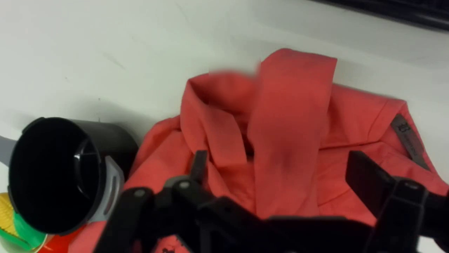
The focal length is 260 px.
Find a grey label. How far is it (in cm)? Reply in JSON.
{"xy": [408, 141], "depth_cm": 24.4}
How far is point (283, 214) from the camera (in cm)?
23.7
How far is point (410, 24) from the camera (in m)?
0.262
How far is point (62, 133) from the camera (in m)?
0.291
